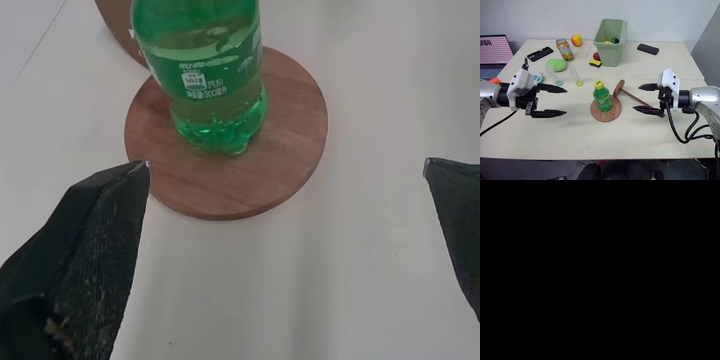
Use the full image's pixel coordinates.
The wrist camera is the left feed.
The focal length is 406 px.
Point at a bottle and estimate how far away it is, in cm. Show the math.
Position in the image: (197, 44)
Opposite edges: (130, 26), (260, 17)
Apparent size = √((260 - 130)² + (26 - 17)²) = 130 px
Physical size ≈ 6.1 cm
Distance from the camera = focal length × physical size / apparent size = 406 × 6.1 / 130 = 19.1 cm
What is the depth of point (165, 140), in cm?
27.8
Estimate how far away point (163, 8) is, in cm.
17.2
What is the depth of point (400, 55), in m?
0.309
